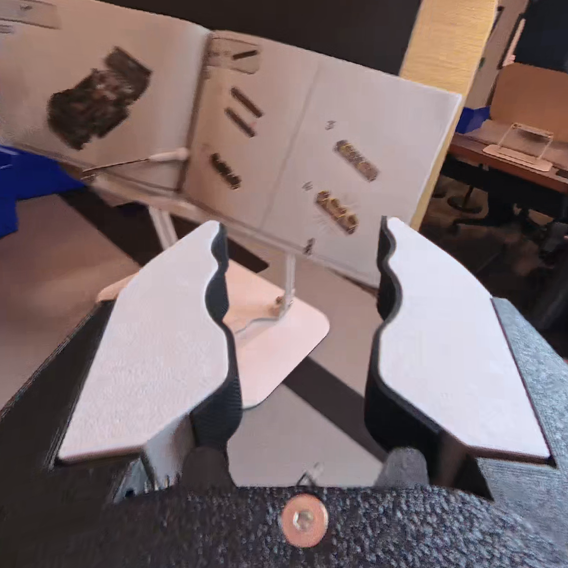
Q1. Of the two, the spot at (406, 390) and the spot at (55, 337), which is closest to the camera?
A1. the spot at (406, 390)

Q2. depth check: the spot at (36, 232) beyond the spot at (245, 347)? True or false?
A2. true

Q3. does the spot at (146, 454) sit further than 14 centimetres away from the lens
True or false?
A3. false

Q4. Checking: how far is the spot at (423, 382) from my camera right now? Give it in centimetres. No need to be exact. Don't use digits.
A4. seven centimetres

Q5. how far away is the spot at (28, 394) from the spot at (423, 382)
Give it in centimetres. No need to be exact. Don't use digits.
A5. seven centimetres

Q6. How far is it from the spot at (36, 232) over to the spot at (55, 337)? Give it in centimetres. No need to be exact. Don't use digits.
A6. twenty centimetres

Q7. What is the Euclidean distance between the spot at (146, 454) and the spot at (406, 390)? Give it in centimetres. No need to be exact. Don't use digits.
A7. four centimetres

